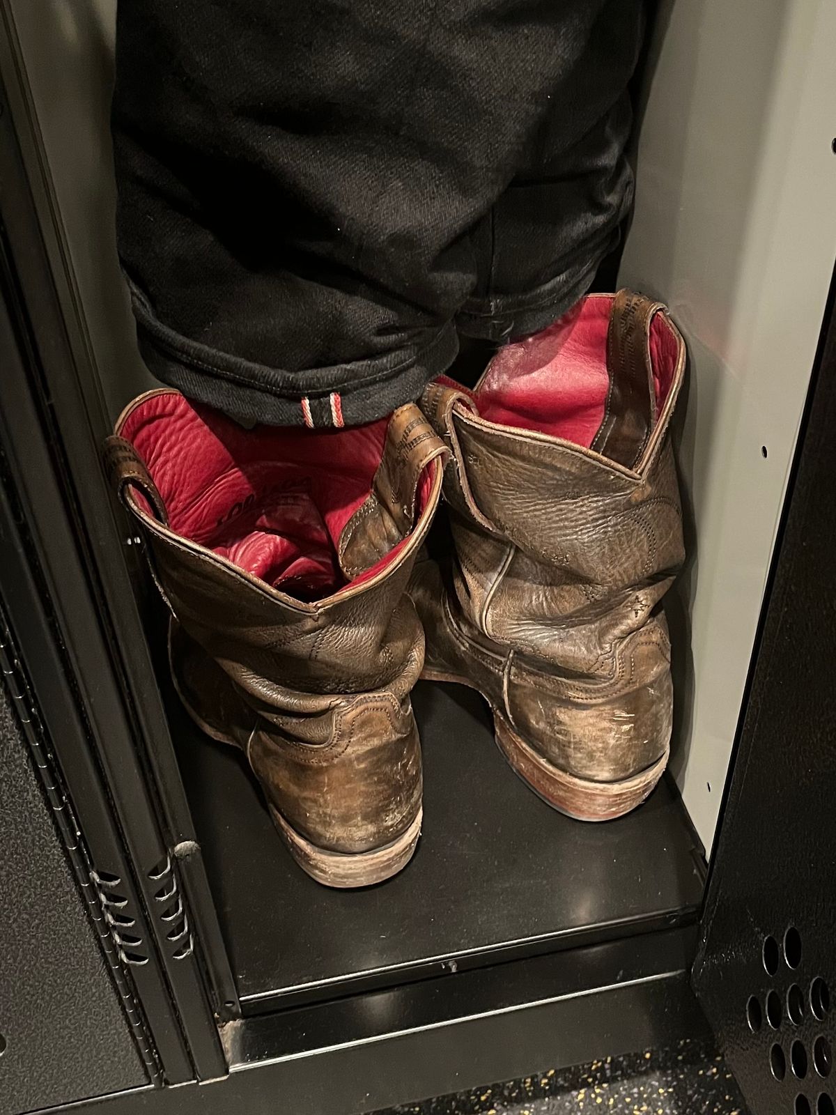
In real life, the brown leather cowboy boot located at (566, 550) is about 26 centimetres long.
